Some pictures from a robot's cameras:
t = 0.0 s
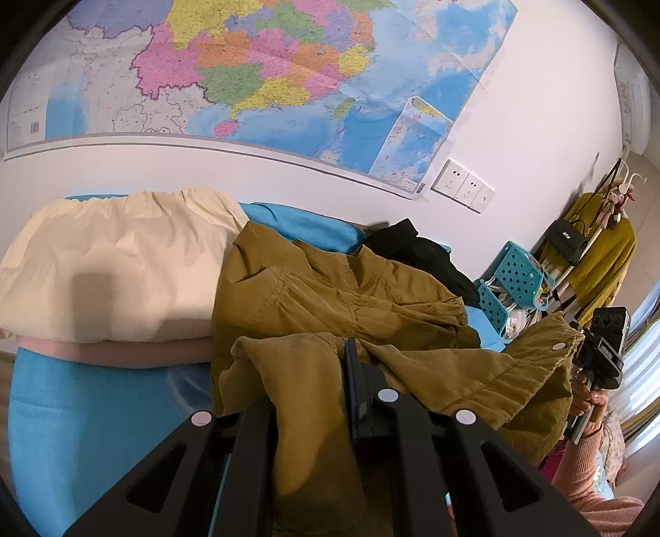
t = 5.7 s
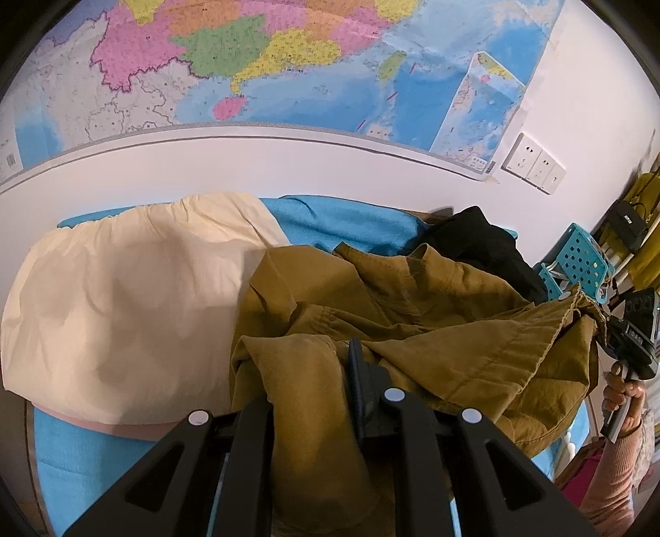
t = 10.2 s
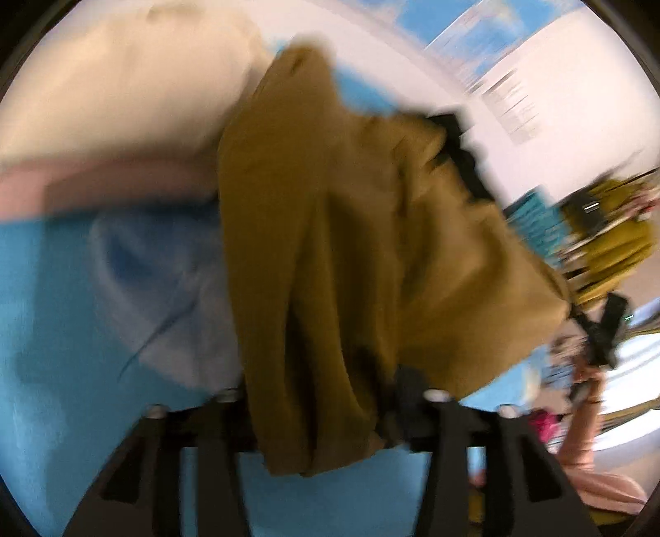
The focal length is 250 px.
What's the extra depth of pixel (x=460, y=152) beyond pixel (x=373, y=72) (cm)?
4.4

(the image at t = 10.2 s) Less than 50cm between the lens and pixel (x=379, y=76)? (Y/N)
Y

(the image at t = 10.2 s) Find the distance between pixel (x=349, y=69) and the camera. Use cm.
25.8

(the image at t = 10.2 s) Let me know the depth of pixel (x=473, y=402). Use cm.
18.1

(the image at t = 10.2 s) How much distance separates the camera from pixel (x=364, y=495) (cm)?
10.6

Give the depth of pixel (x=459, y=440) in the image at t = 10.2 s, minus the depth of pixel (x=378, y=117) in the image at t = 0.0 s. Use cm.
-29.8

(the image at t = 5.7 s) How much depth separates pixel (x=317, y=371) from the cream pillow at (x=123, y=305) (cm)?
4.7

